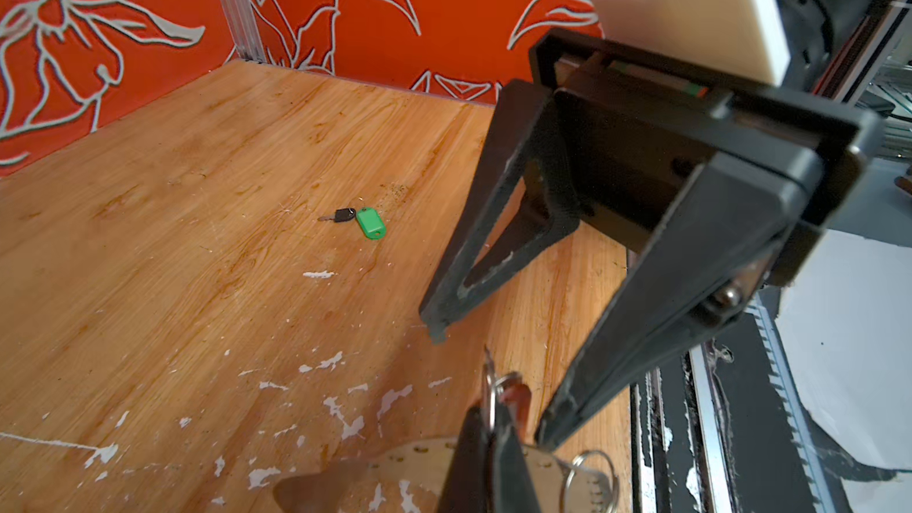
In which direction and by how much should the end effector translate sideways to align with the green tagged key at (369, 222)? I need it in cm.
12.7 cm left, approximately.
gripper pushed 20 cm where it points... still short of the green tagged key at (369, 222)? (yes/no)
Yes.
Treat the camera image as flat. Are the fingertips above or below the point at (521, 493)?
The fingertips appear above the point at (521, 493) in the camera image.
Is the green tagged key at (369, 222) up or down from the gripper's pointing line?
It's down in the gripper's frame.
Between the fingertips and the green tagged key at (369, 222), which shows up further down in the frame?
In the frame, the fingertips appear further down.
